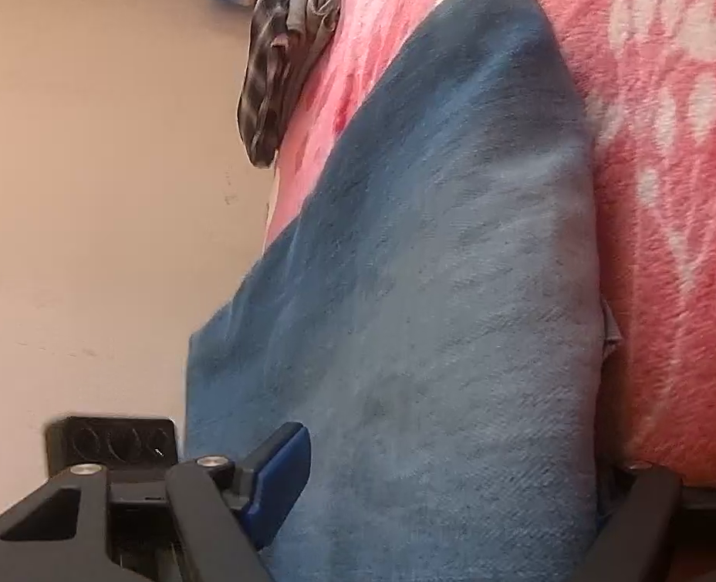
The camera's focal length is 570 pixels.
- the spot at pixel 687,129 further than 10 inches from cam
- no
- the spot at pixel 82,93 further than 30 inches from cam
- yes
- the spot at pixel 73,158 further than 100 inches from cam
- no
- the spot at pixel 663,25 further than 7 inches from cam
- no
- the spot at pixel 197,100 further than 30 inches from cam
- yes
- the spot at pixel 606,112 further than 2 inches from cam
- yes
